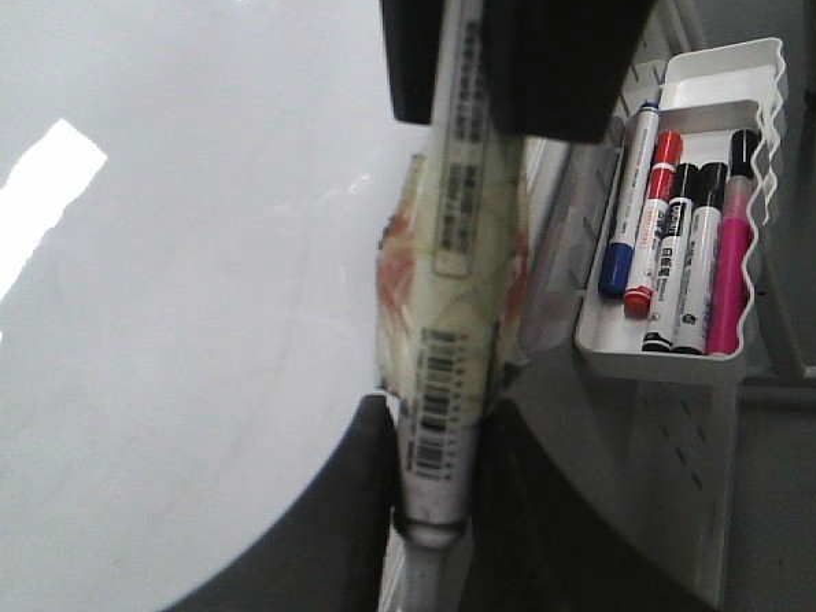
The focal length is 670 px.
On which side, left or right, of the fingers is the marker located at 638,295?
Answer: Right
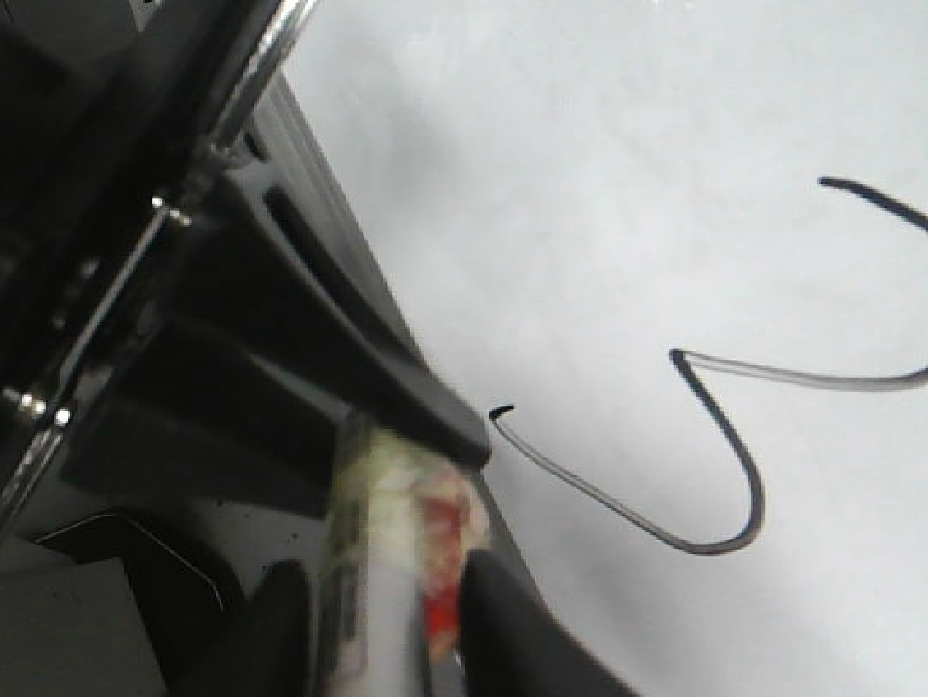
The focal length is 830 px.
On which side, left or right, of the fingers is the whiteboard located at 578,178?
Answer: Right
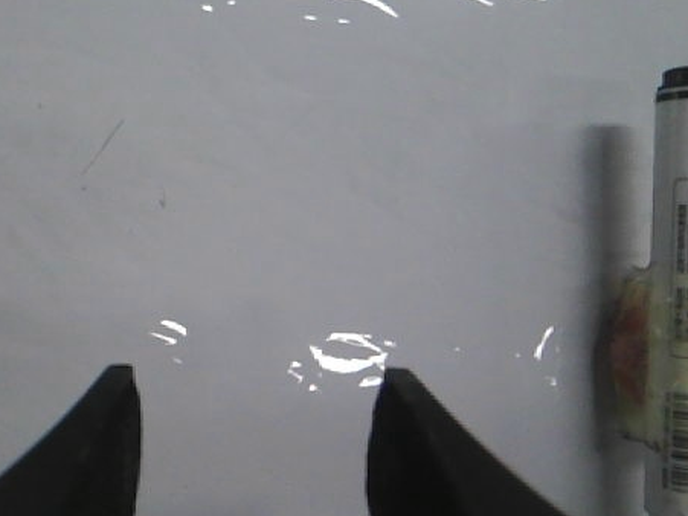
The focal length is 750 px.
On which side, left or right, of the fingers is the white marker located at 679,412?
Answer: Right
